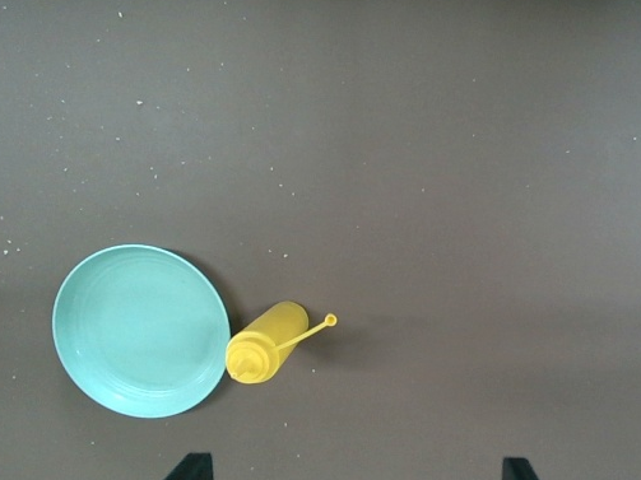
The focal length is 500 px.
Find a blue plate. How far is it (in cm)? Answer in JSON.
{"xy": [140, 325], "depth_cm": 56.0}
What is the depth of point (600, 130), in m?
0.522
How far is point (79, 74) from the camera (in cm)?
52.1
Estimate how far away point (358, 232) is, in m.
0.544
